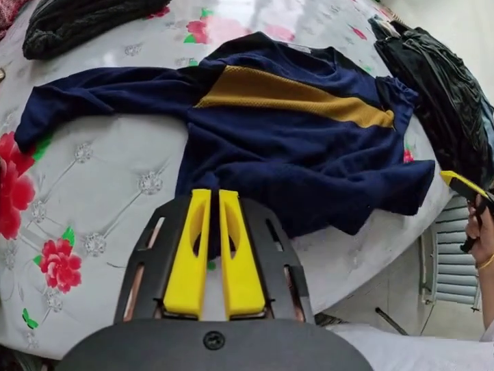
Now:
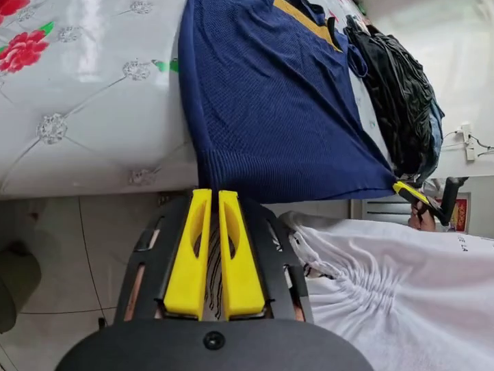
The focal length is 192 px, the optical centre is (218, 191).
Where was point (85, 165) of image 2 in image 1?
hidden
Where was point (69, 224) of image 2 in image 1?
hidden
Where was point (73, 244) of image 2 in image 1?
hidden
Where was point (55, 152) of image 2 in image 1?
hidden
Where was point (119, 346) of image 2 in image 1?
on the gripper
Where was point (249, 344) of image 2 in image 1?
on the gripper
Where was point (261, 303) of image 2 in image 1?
on the gripper
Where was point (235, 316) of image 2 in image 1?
on the gripper
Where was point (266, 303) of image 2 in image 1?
on the gripper
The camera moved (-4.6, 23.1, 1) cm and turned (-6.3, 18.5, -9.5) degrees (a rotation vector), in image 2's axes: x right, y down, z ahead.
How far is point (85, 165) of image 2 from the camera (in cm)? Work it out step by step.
Same point in image 1: hidden, so can't triangulate
Depth ≈ 18.1 cm
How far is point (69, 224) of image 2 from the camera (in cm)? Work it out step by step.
Same point in image 1: hidden, so can't triangulate
Depth ≈ 74.9 cm
